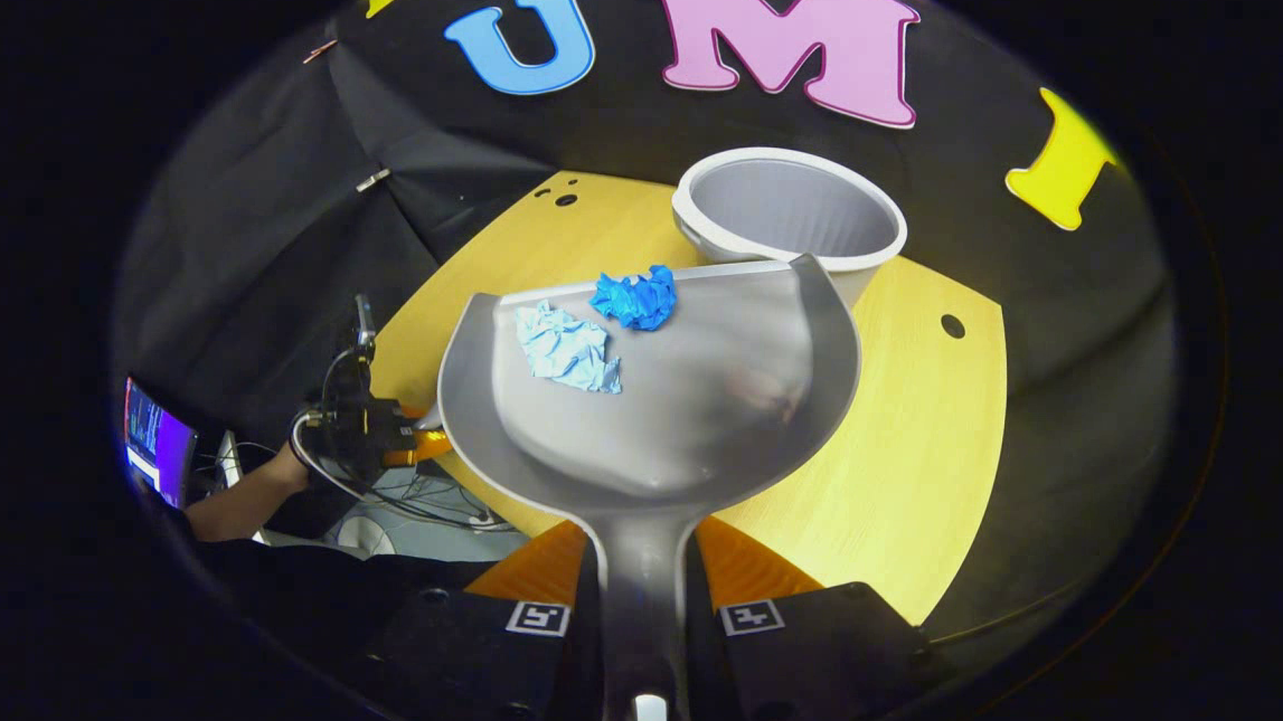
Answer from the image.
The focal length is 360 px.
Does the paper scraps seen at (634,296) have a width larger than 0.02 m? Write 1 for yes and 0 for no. 1
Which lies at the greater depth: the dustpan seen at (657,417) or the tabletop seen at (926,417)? My answer is the tabletop.
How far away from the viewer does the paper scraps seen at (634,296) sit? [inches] Somewhere near 7.5 in.
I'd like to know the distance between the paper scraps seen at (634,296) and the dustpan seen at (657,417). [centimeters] That's roughly 7.3 cm.
